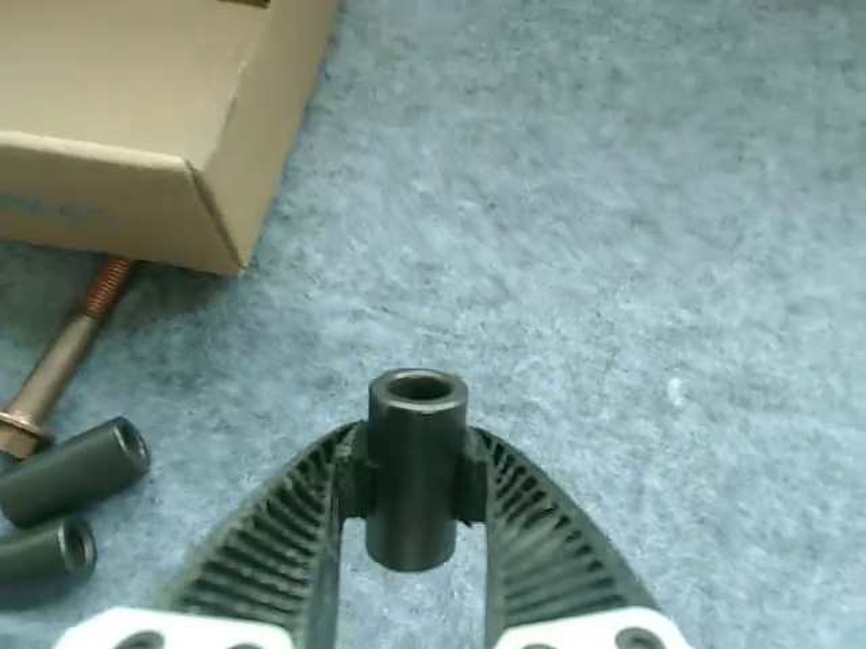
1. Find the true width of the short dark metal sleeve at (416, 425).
~0.016 meters
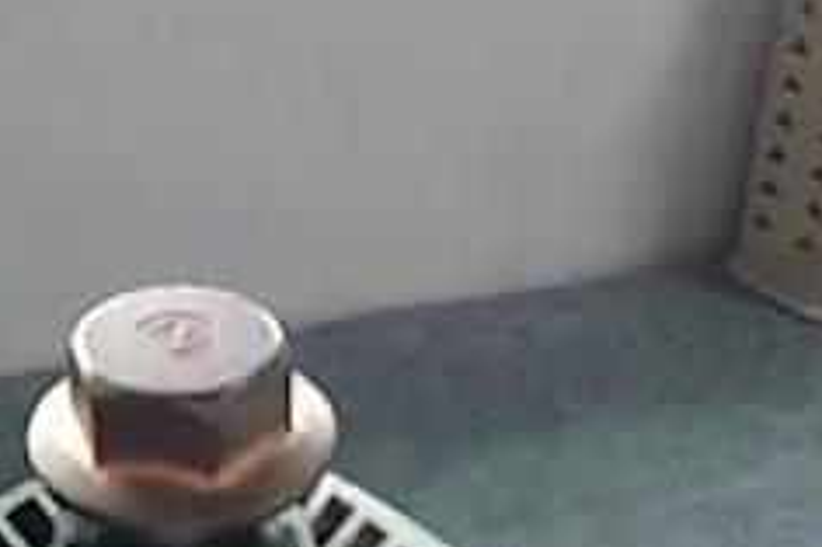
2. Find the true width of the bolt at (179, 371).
~0.017 meters
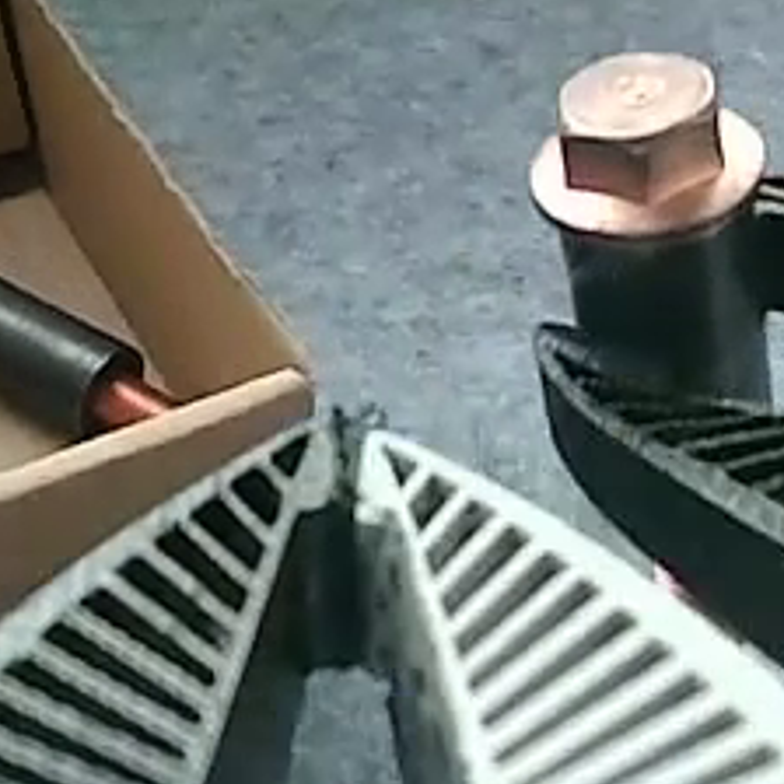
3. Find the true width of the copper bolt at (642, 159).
~0.020 meters
